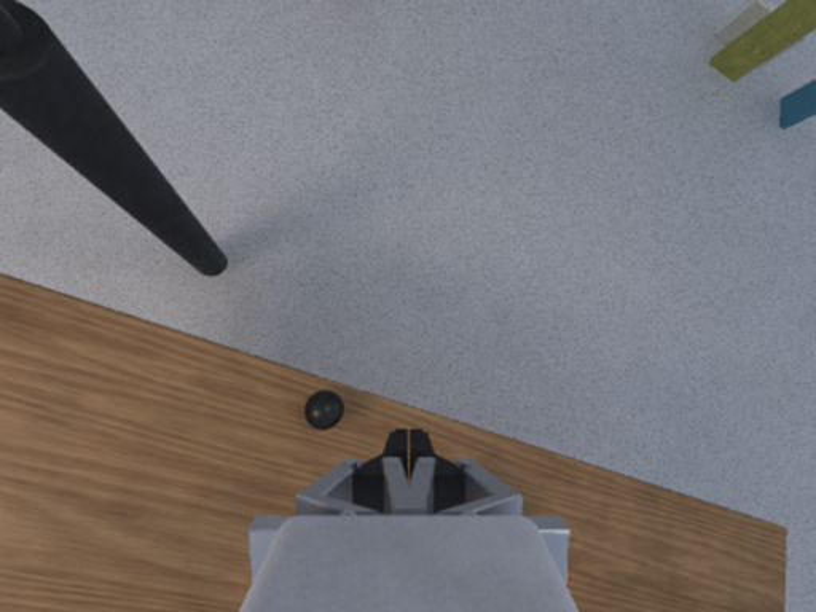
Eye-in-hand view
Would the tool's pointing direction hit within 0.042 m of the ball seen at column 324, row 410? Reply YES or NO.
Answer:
NO
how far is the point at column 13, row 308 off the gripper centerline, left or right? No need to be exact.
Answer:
Left 14 in
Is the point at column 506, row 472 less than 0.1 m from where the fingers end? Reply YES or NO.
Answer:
NO
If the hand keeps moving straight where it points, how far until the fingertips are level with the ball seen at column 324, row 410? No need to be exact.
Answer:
Around 6 in
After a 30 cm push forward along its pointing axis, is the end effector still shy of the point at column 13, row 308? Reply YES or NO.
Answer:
NO
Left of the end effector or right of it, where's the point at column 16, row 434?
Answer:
Left
